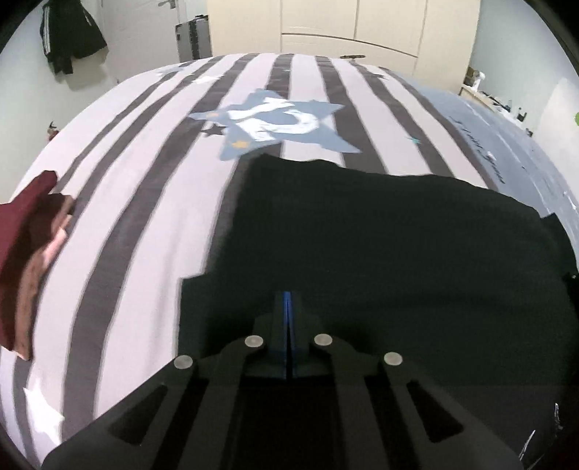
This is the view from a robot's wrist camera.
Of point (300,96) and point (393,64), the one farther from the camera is point (393,64).
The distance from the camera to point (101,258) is 13.3 centimeters.
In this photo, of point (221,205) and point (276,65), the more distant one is point (276,65).
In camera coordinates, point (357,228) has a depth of 14.7 centimeters.
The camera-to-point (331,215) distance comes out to 15.2 centimeters.
